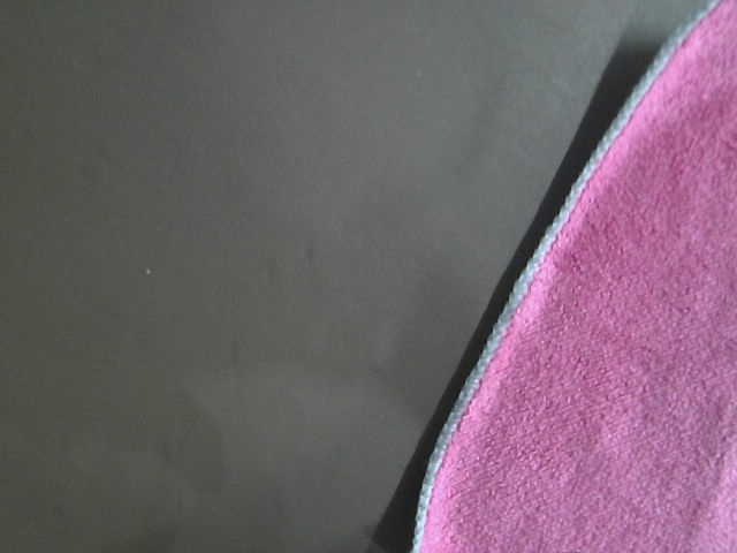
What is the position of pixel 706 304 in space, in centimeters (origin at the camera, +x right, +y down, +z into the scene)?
(12.6, 0.9, 19.9)

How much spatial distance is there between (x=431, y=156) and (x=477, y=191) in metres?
0.02

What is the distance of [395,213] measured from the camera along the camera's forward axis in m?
0.18

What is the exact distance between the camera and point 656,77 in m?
0.19

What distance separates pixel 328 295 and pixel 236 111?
0.07 m

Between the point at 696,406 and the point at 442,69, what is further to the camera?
the point at 696,406

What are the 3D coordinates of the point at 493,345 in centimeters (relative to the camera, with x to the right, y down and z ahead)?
(4.3, 2.3, 18.7)

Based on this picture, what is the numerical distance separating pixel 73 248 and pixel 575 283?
16.6 cm

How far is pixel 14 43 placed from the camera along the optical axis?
0.15m

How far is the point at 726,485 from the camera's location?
21.1 centimetres

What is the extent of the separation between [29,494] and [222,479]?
5.8 cm

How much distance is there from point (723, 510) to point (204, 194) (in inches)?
9.08

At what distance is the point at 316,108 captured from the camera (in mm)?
173

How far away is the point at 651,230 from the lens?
0.635 feet

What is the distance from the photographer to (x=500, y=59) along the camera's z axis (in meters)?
0.18

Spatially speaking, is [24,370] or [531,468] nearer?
[24,370]

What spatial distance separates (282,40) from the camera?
0.17 meters

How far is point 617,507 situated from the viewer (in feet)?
0.66

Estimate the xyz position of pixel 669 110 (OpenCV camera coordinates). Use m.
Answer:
(0.108, -0.061, 0.192)

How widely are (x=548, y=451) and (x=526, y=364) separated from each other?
0.03m
